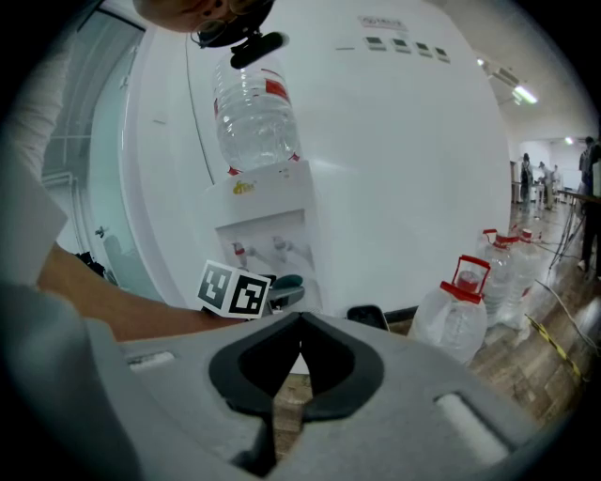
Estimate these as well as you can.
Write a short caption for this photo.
Gripper facing a white water dispenser
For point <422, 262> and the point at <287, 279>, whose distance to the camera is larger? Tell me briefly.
Point <422, 262> is more distant.
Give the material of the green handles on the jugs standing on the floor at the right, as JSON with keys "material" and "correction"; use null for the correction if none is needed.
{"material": "apparently plastic", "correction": "The handles are red, not green."}
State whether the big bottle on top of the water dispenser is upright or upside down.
Upside down
